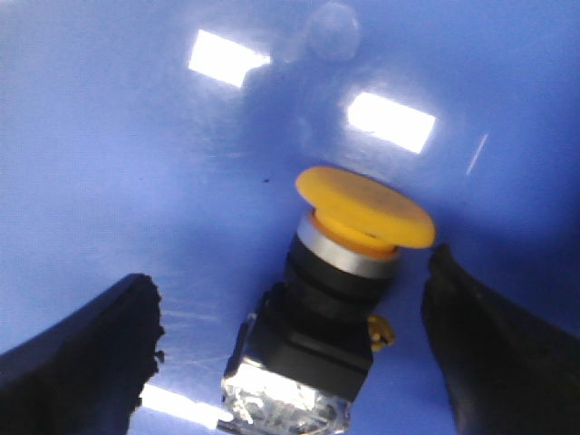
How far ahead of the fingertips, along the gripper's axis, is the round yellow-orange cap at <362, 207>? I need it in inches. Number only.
0.3
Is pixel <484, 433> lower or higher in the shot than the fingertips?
Lower
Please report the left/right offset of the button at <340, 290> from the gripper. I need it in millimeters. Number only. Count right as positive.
13
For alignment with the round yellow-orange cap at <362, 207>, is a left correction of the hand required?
No
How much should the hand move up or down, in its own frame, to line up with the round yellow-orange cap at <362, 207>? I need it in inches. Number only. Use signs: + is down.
-1.2
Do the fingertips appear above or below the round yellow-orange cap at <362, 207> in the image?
Below
